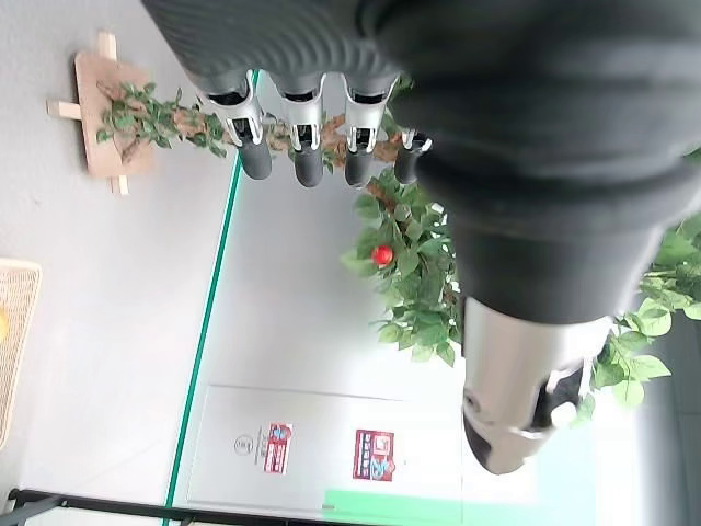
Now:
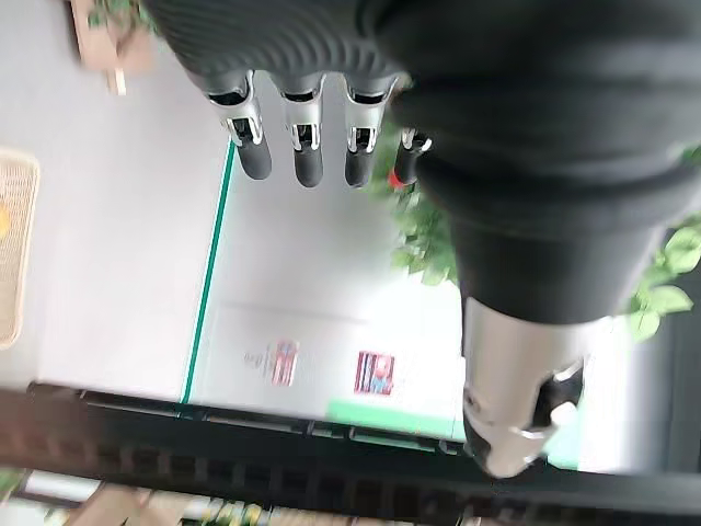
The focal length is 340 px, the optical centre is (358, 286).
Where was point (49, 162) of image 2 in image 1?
[51, 266]
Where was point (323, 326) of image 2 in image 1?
[317, 403]
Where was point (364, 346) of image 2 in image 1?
[360, 424]
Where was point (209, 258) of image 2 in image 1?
[200, 339]
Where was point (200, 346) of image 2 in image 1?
[188, 434]
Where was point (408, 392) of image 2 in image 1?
[410, 475]
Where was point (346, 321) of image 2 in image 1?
[340, 397]
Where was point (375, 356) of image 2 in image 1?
[373, 434]
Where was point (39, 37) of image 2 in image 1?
[51, 156]
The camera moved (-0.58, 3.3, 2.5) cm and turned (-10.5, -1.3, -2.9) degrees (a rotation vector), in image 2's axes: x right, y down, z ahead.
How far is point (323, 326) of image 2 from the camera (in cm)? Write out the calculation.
In image 1: (317, 403)
Lens distortion: small
Corrected for the turn = (317, 403) rotated by (10.5, 1.3, 2.9) degrees = (322, 335)
Disparity in y = 335 − 326 = 9 px, too small to triangulate
Depth by eye ≈ 123.0 cm
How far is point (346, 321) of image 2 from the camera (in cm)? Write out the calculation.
In image 1: (340, 397)
Lens distortion: small
Corrected for the turn = (340, 397) rotated by (10.5, 1.3, 2.9) degrees = (345, 330)
Disparity in y = 330 − 321 = 9 px, too small to triangulate
Depth by eye ≈ 123.6 cm
